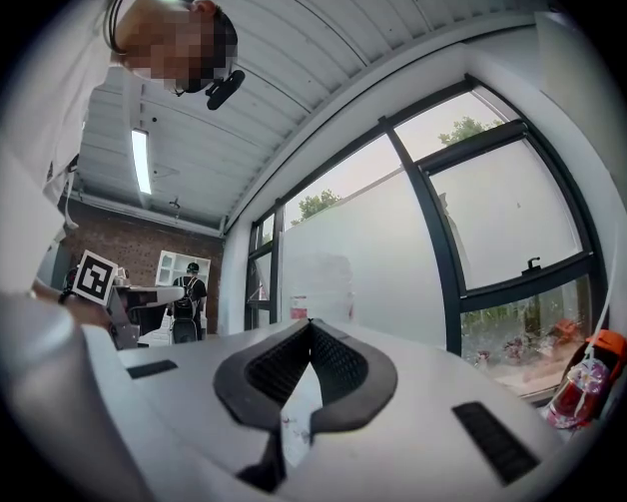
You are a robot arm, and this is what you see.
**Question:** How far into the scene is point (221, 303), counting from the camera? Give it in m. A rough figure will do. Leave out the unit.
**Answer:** 2.63

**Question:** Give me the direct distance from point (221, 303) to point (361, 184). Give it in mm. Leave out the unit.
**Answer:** 3117

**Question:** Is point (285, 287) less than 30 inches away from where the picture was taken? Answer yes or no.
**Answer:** No.

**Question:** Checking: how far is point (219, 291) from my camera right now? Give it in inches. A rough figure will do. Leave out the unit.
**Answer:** 114

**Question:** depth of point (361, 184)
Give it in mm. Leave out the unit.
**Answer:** 1189

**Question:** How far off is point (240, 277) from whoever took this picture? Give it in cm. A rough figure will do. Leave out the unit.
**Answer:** 236

